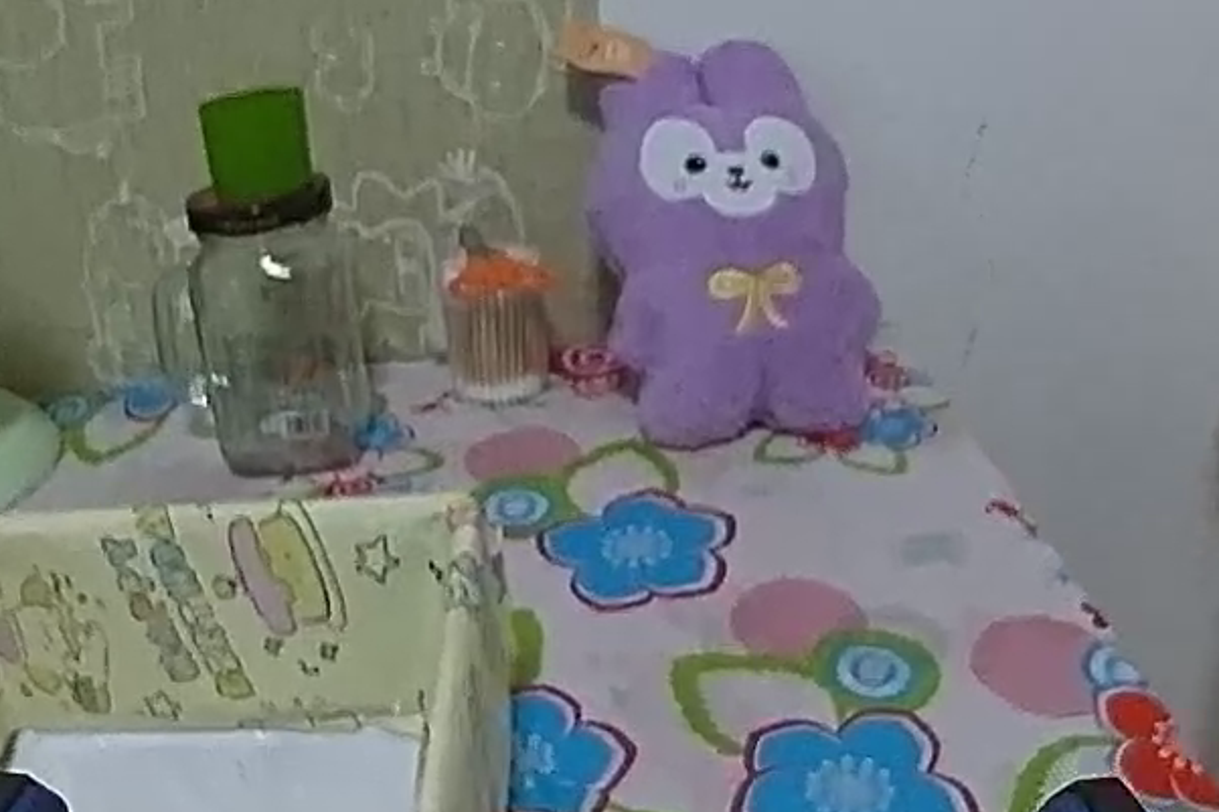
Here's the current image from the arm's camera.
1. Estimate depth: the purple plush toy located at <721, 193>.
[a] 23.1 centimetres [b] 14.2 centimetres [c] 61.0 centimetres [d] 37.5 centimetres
[c]
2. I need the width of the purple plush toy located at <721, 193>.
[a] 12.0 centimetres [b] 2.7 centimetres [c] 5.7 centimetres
[a]
